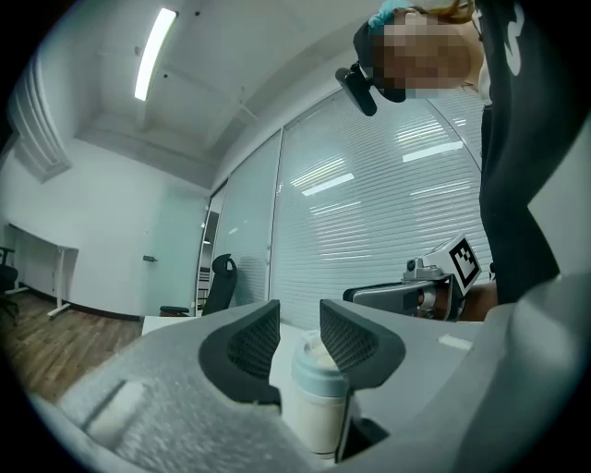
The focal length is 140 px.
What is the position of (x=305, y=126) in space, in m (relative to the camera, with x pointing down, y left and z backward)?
(-0.931, -0.069, -1.027)

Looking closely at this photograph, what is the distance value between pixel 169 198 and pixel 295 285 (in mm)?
2664

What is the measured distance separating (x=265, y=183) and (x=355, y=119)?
0.833m

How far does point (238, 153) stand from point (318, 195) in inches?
73.31

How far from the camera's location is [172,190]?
1.931 metres

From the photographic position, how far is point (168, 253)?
1.792 metres

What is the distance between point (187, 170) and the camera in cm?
219.1

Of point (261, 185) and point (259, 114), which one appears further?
point (259, 114)

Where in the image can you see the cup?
[314, 416]

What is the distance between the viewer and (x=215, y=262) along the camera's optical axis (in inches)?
40.96

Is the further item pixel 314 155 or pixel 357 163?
pixel 314 155

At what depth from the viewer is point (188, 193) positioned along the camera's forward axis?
216.6 cm

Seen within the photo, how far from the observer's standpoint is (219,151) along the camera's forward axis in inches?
105.94

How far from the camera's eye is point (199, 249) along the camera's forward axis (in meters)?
2.207

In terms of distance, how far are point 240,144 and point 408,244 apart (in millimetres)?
2616

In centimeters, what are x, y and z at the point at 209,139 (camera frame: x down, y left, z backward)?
(-190.7, 177.0, -220.7)

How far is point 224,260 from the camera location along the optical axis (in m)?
0.991

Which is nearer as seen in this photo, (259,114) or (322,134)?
(322,134)
